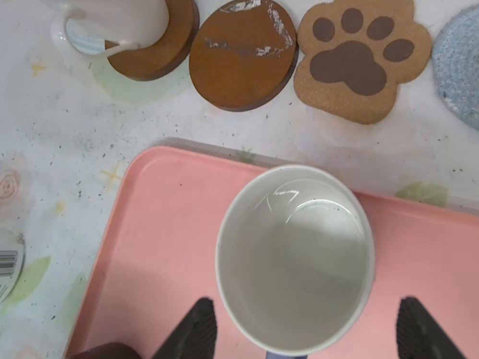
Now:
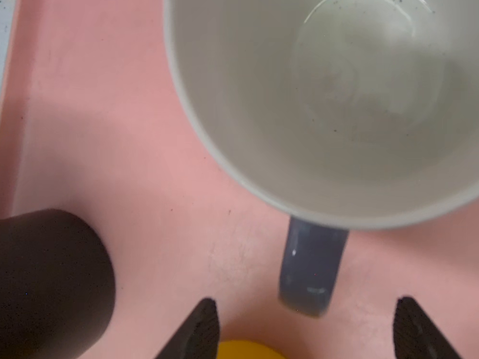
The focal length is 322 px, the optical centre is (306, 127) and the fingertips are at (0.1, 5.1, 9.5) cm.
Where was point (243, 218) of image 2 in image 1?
[246, 349]
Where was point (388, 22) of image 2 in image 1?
[326, 218]
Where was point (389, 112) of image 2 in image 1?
[335, 276]
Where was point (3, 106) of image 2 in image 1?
[95, 268]
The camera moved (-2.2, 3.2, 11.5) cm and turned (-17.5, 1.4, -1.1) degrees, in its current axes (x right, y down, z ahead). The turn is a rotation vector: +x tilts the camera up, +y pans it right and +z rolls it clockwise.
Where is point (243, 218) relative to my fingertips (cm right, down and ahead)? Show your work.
Match in image 1: (246, 349)
Lens distortion: small
With the camera's turn undone = (246, 349) rotated by (17.5, -1.4, 1.1) degrees = (244, 226)
Parallax in y = 226 - 218 = 8 px, too small to triangulate
Depth ~ 16.3 cm
Right of the camera ~ -3.2 cm
Down from the camera ~ 4.3 cm
From the fingertips = (right, down, depth) - fingertips = (-3.2, 4.3, 16.3) - (0.1, 5.1, 9.5) = (-3.3, -0.8, 6.8) cm
Between the fingers? no
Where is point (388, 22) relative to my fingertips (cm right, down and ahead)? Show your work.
Match in image 1: (326, 218)
Lens distortion: small, but non-square pixels can throw off triangulation
Depth ~ 13.9 cm
Right of the camera ~ 3.6 cm
Down from the camera ~ -4.2 cm
From the fingertips = (right, down, depth) - fingertips = (3.6, -4.2, 13.9) - (0.1, 5.1, 9.5) = (3.5, -9.3, 4.4) cm
Between the fingers? no
